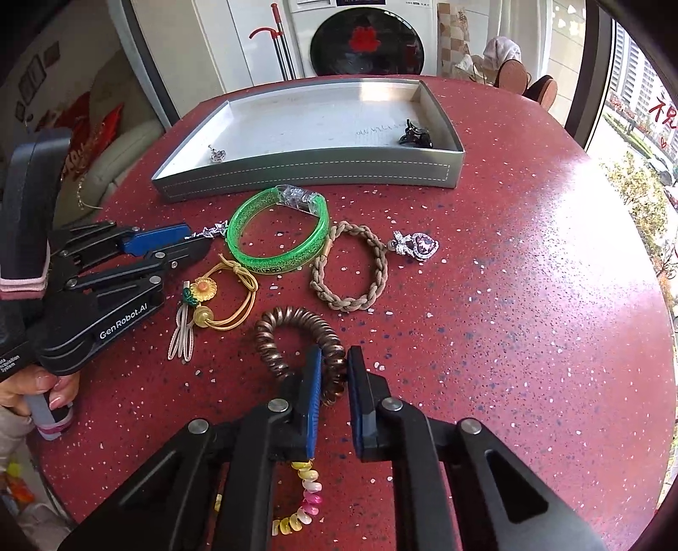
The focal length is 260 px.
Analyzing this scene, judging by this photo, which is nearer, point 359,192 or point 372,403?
point 372,403

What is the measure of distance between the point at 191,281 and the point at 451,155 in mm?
213

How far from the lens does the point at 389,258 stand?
0.161 metres

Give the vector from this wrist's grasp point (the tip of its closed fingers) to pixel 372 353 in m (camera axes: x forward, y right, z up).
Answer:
(0.004, 0.020, 0.003)

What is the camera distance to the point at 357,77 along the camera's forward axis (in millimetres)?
361

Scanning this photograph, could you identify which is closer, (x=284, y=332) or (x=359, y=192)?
(x=284, y=332)

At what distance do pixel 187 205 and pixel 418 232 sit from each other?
216 mm

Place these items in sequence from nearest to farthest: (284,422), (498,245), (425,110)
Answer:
(284,422) < (498,245) < (425,110)

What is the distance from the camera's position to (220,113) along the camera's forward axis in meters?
0.291

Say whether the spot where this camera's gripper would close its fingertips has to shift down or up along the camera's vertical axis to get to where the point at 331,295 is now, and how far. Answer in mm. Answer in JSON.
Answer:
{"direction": "up", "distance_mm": 33}

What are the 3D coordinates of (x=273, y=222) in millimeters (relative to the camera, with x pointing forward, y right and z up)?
(190, -44, 51)

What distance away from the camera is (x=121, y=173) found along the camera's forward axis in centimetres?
70.4

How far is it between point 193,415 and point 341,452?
90 millimetres

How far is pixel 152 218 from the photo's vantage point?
0.227m

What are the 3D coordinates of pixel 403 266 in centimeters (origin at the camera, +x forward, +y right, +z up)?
(15.7, 4.4, 1.4)

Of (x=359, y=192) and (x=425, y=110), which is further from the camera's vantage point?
(x=425, y=110)

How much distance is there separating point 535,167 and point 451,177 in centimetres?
13.6

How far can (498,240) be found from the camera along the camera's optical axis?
0.513ft

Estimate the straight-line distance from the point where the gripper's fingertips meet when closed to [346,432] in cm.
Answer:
3.8

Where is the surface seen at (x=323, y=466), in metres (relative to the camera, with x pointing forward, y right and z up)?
(0.108, -0.004, -0.088)

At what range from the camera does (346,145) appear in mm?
222

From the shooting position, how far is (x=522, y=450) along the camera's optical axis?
9.2cm

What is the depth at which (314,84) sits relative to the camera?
0.917ft

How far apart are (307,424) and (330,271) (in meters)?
0.107

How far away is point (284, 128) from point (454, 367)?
0.297 metres

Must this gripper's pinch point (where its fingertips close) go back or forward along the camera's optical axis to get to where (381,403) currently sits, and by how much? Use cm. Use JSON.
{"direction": "back", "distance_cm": 5.5}

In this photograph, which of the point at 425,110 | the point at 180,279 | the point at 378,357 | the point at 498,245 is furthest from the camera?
the point at 425,110
